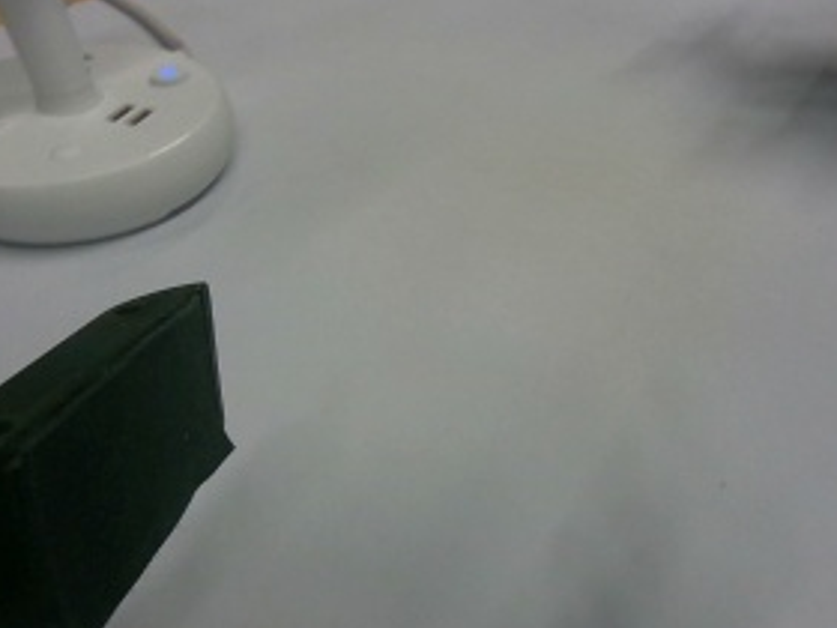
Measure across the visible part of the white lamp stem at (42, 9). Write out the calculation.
Real span ≈ 2.0 cm
Edges: (7, 25), (61, 1)
Span in pixels = √((61 - 7)² + (25 - 1)²) = 59 px
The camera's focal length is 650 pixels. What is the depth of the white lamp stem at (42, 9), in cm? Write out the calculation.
Distance from the camera = focal length · real span / span in pixels = 650 · 2.0 / 59 = 22.0 cm
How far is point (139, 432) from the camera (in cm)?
7.2
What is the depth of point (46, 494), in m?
0.06
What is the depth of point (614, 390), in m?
0.20
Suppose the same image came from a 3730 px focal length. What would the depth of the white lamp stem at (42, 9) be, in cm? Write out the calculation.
Distance from the camera = focal length · real span / span in pixels = 3730 · 2.0 / 59 = 126.4 cm
